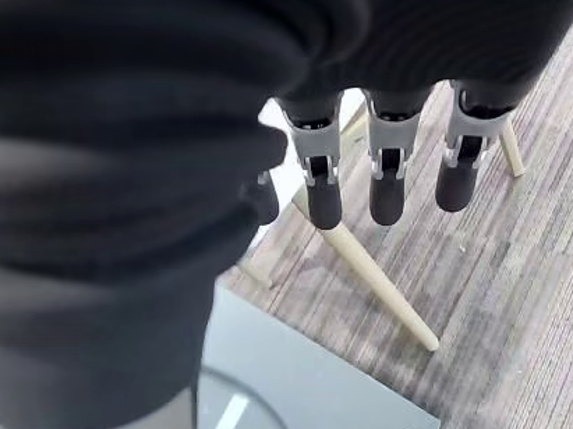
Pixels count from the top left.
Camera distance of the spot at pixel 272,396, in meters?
approximately 0.332 m
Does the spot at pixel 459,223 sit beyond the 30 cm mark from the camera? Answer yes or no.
yes
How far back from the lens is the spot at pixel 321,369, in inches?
approximately 14.6 in
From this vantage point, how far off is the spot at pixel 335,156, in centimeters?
approximately 15.7 cm
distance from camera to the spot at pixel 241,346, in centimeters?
approximately 31.2 cm
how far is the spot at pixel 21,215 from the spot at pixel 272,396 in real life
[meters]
approximately 0.313 m
